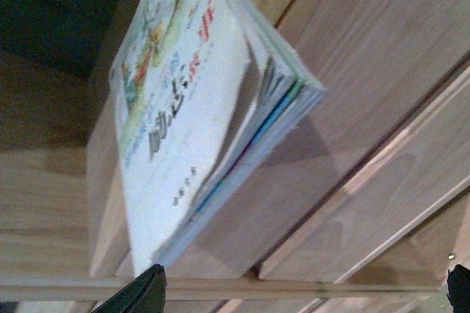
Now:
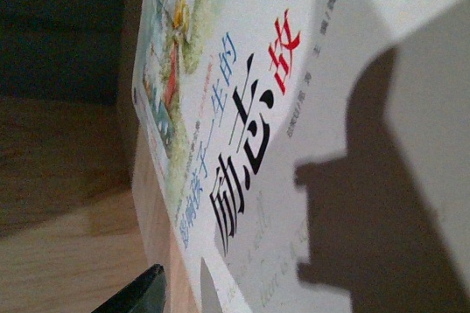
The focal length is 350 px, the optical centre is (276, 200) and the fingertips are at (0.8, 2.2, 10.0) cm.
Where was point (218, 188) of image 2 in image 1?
[154, 128]
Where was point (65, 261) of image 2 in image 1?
[22, 183]
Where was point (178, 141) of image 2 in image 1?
[138, 104]
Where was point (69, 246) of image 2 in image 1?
[27, 173]
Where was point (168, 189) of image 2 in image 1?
[123, 134]
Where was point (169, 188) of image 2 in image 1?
[124, 133]
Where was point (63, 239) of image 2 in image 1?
[23, 167]
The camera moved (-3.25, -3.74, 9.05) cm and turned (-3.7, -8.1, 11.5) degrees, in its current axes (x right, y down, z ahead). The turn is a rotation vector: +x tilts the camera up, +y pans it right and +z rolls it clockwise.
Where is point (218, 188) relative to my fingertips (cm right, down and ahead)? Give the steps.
Same point in image 1: (154, 128)
Lens distortion: small
Without the rotation = (154, 128) rotated by (3.7, 8.1, -11.5) degrees = (192, 128)
Parallax in y = 128 - 188 = -60 px
Pixels from centre = 128 - 200 = -72 px
Depth = (focal length · move down - pixels from centre · move ahead) / parallax = (350 · (-3.74) - (-72) · 9.05) / (-60) = (-1309 - (-651.6)) / (-60) = -657.4 / (-60) = 11.0 cm
Right of the camera = (x - centre x) · depth / focal length = (218 - 276) · 11.0 / 350 = -1.8 cm
Down from the camera = (y - centre y) · depth / focal length = (188 - 200) · 11.0 / 350 = -0.4 cm
Offset = (right, down, depth) - fingertips = (-1.8, -0.4, 11.0) - (0.8, 2.2, 10.0) = (-2.6, -2.6, 1.0) cm
Would closing now pinch that exact spot? no
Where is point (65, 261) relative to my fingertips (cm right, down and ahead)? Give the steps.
Same point in image 1: (22, 183)
Lens distortion: small
Without the rotation = (22, 183) rotated by (3.7, 8.1, -11.5) degrees = (90, 205)
Parallax in y = 205 - 261 = -56 px
Pixels from centre = 205 - 200 = 5 px
Depth = (focal length · move down - pixels from centre · move ahead) / parallax = (350 · (-3.74) - 5 · 9.05) / (-56) = (-1309 - 45.25) / (-56) = -1354.25 / (-56) = 24.2 cm
Right of the camera ≈ -14.8 cm
Down from the camera ≈ 4.3 cm
Offset = (right, down, depth) - fingertips = (-14.8, 4.3, 24.2) - (0.8, 2.2, 10.0) = (-15.6, 2.1, 14.2) cm
Would closing now pinch that exact spot? no
